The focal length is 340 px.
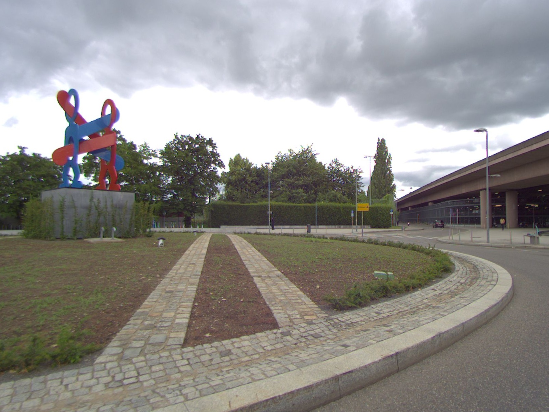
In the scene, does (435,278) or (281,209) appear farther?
(281,209)

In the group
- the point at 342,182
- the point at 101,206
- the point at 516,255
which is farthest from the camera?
the point at 342,182

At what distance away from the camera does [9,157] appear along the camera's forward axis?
51589 millimetres

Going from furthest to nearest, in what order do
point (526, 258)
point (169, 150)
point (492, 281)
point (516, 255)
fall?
point (169, 150) > point (516, 255) > point (526, 258) > point (492, 281)

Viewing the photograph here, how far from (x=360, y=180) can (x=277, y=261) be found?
5587cm

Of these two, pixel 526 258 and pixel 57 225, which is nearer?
pixel 526 258

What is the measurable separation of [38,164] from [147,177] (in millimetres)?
15517

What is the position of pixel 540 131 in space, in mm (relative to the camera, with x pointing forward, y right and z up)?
(40788, 32654, 8749)

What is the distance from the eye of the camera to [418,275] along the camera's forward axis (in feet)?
24.3

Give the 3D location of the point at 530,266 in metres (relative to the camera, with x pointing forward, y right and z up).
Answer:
(11.18, 8.63, -1.95)

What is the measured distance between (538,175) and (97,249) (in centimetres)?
6366

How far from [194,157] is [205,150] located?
8056 millimetres

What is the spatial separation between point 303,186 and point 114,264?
54.3m

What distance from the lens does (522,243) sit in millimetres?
22540

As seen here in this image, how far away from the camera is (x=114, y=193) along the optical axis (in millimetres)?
17782

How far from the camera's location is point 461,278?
7.82 meters

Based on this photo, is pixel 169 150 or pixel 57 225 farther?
pixel 169 150

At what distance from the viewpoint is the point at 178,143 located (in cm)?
5279

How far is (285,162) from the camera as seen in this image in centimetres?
6155

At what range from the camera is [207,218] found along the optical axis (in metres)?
57.1

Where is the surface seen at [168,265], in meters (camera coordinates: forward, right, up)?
(8.48, -2.63, -1.42)

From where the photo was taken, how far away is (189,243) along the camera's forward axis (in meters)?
14.3

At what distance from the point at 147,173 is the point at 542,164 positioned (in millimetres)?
59956
